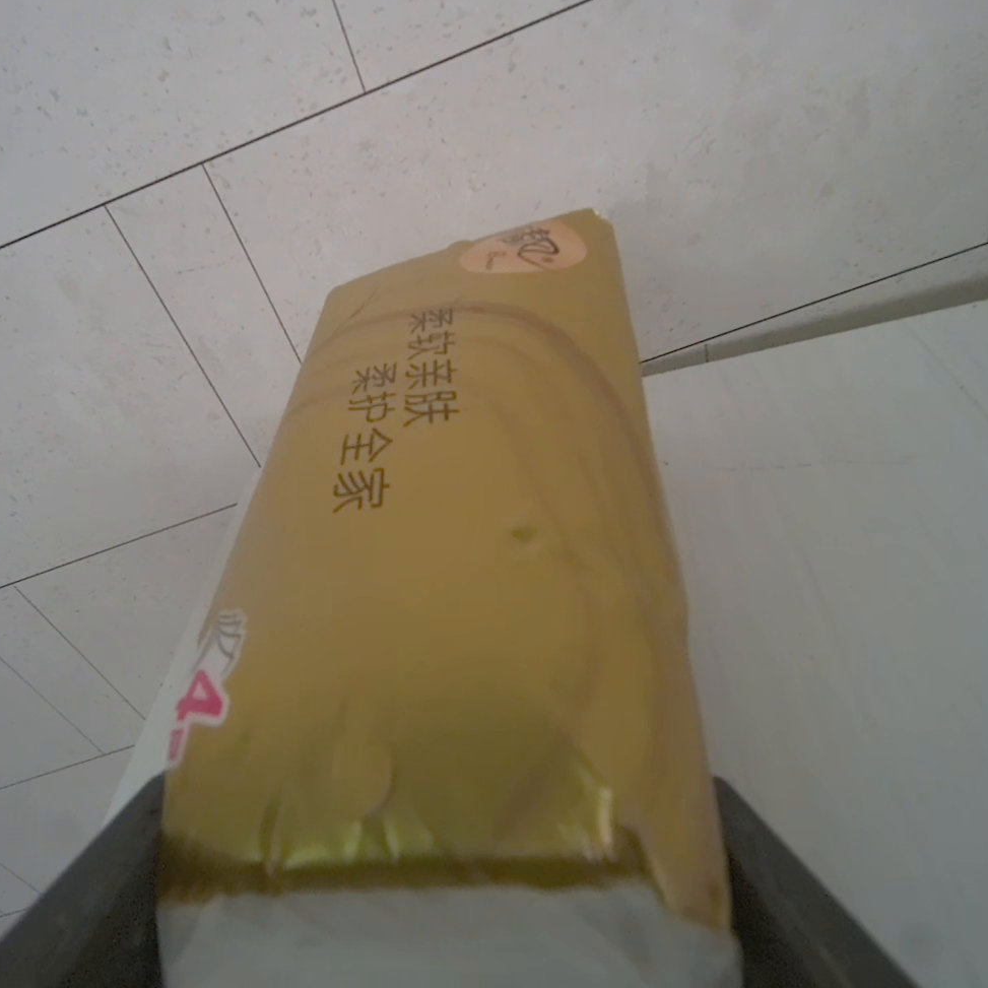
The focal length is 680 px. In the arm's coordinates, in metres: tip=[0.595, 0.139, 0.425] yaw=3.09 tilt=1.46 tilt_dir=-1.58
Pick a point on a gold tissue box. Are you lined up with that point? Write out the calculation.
Gold tissue box: at (479, 574)
Spot straight below the gripper: (435, 804)
Error right in the picture ≈ 0.015 m
Error up in the picture ≈ 0.014 m
Picture right, in the arm's axes = (cos(yaw), sin(yaw)) = (cos(3.09), sin(3.09)) = (-0.999, 0.052)
Picture up, in the arm's axes = (-sin(yaw), cos(yaw)) = (-0.052, -0.999)
Move = error right × picture right + error up × picture up = 0.015 × (-0.999, 0.052) + 0.014 × (-0.052, -0.999) = (-0.016, -0.013) m
New position = tip + move = (0.595, 0.139) + (-0.016, -0.013) = (0.579, 0.126) m
Length of the move = √((-0.016)² + (-0.013)²) = 0.021 m
Lined up (within 0.02 m)? 0.021 ≥ 0.02, so no
